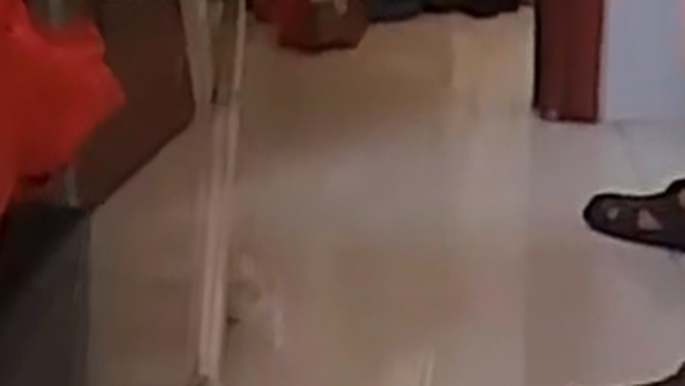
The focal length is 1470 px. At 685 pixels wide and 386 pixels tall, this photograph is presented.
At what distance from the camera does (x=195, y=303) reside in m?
1.751

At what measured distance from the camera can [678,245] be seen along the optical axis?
194.3cm

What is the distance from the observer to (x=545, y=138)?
226.8 centimetres

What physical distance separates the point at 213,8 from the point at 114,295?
376 mm

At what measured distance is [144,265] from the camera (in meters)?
1.703

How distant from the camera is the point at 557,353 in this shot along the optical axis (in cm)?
208.4

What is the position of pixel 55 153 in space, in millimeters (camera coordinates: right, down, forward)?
(-193, -26, 976)

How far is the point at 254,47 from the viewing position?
271.3cm

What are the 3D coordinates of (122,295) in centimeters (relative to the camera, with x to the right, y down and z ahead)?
(-25.1, 11.8, 167.5)

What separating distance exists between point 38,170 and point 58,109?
6.9cm

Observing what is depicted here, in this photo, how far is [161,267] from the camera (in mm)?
1720

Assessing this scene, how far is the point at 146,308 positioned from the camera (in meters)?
1.697

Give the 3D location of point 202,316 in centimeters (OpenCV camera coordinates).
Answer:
(-16.7, 14.7, 176.0)

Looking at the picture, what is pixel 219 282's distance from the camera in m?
1.765
